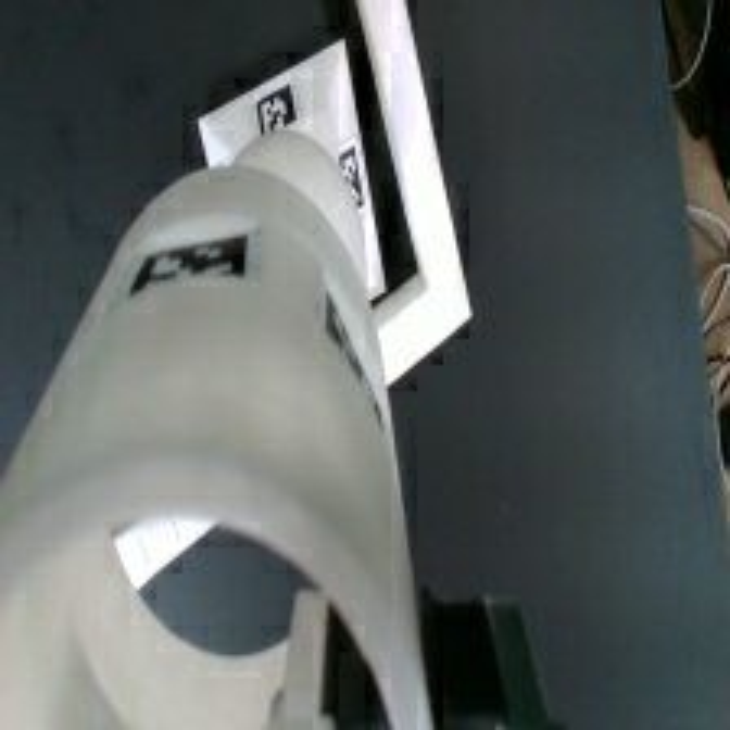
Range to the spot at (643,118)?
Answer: 32.5 cm.
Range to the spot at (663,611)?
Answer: 38.1 cm.
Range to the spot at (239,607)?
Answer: 34.5 cm.
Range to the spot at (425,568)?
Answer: 35.6 cm.
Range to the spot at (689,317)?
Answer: 34.8 cm.
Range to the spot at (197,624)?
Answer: 34.3 cm.
